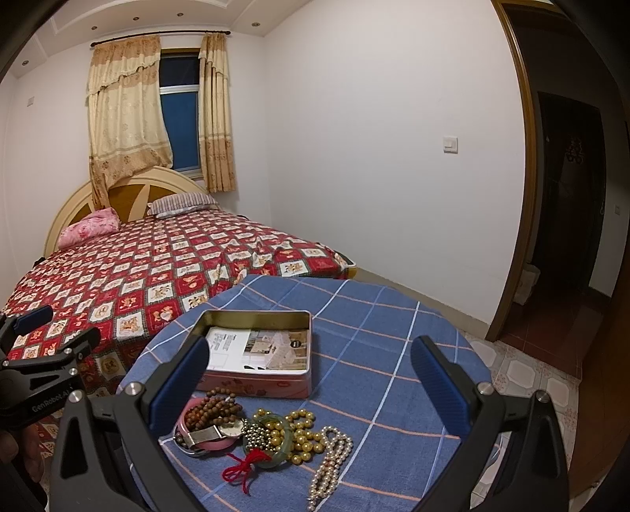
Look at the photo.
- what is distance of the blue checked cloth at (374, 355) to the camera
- 366 mm
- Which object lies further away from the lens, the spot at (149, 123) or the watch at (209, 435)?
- The spot at (149, 123)
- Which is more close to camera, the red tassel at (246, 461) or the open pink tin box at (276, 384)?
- The red tassel
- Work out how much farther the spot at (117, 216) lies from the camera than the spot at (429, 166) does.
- 520 mm
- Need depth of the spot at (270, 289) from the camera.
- 555 mm
